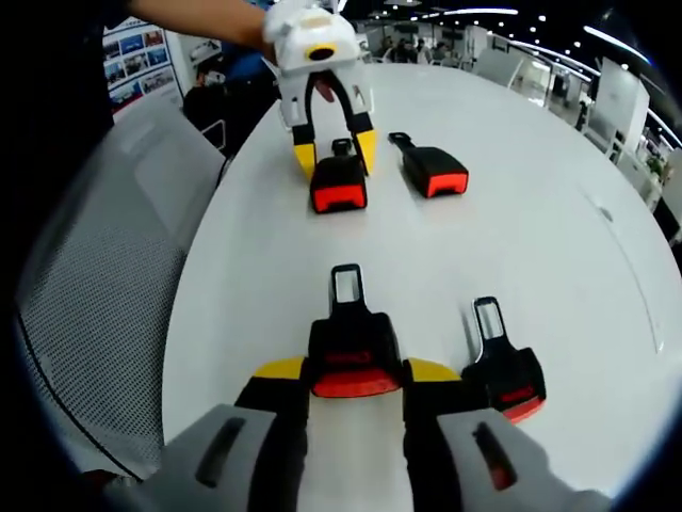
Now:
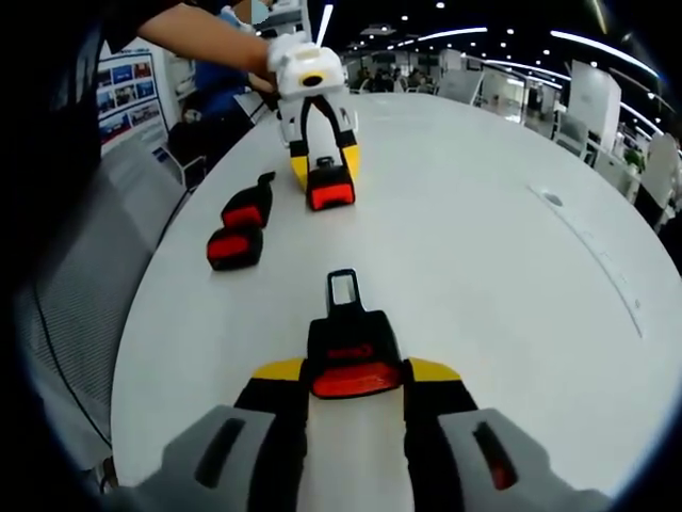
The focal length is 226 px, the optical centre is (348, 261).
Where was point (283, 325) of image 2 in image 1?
[427, 343]
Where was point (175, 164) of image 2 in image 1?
[193, 129]
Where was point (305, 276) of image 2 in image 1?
[437, 282]
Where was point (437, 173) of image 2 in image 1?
[518, 169]
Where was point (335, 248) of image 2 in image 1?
[458, 248]
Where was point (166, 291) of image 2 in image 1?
[230, 293]
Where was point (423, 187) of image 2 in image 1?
[512, 184]
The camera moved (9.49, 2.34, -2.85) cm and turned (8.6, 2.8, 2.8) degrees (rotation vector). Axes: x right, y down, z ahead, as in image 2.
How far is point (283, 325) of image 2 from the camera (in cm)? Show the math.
Same point in image 1: (427, 343)
Lens distortion: too large to triangulate
Depth by eye ~ 15.5 cm
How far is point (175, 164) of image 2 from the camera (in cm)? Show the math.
Same point in image 1: (193, 129)
Lens distortion: too large to triangulate
Depth by eye ~ 138.3 cm
